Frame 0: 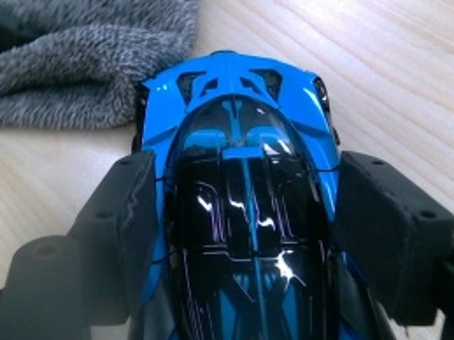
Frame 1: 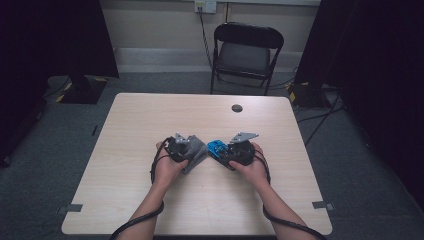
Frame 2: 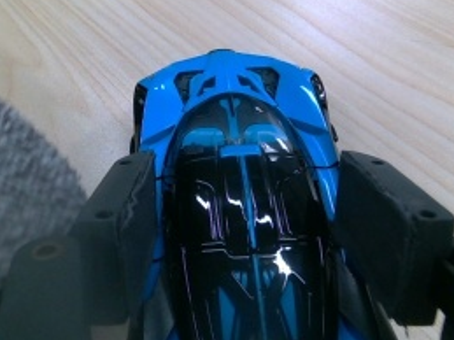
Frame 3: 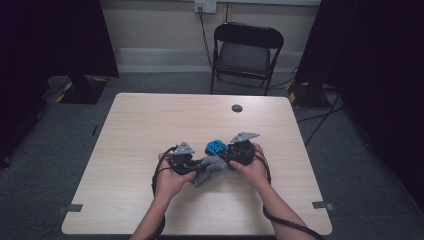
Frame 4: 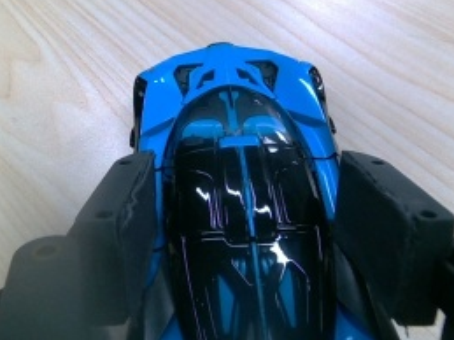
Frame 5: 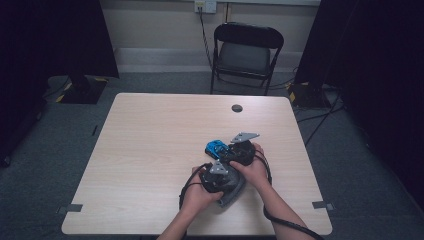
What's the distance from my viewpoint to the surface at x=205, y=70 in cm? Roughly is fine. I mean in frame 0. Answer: 13 centimeters
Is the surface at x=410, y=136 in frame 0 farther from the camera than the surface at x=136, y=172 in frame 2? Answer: Yep
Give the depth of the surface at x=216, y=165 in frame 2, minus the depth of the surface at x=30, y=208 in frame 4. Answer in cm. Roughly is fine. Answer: -5 centimeters
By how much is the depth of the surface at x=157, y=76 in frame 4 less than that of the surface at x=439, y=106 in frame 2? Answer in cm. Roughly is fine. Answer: 4 centimeters
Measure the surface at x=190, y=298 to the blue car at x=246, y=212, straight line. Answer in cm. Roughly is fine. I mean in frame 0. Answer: 2 centimeters
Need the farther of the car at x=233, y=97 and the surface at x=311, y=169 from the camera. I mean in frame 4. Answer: The car at x=233, y=97
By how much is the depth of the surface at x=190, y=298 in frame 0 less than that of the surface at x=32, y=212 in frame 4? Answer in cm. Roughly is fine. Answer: 5 centimeters
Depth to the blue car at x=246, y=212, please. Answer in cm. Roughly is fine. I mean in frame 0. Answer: 8 centimeters
